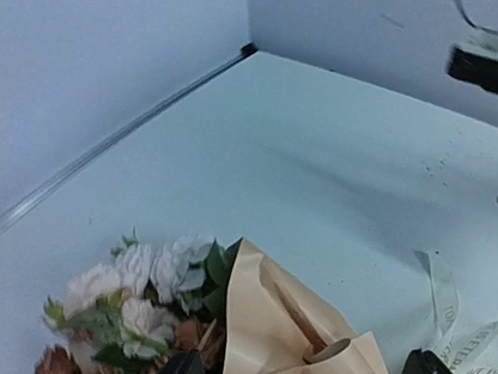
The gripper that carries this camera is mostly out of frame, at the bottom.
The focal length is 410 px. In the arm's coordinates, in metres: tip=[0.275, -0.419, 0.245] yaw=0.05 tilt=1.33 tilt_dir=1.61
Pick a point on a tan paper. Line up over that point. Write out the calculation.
Tan paper: pixel (295, 356)
Spot straight below the gripper: below the picture
Offset right in the picture ≈ -0.002 m
Offset up in the picture ≈ 0.075 m
Picture right, in the arm's axes = (cos(yaw), sin(yaw)) = (cos(0.05), sin(0.05)) = (0.999, 0.050)
Picture up, in the arm's axes = (-sin(yaw), cos(yaw)) = (-0.050, 0.999)
Move = offset right × picture right + offset up × picture up = -0.002 × (0.999, 0.050) + 0.075 × (-0.050, 0.999) = (-0.006, 0.075) m
Target = tip + move = (0.275, -0.419) + (-0.006, 0.075) = (0.269, -0.344) m
Length of the move = √((-0.006)² + 0.075²) = 0.075 m
Lined up before the move (within 0.02 m)? 0.075 ≥ 0.02, so no
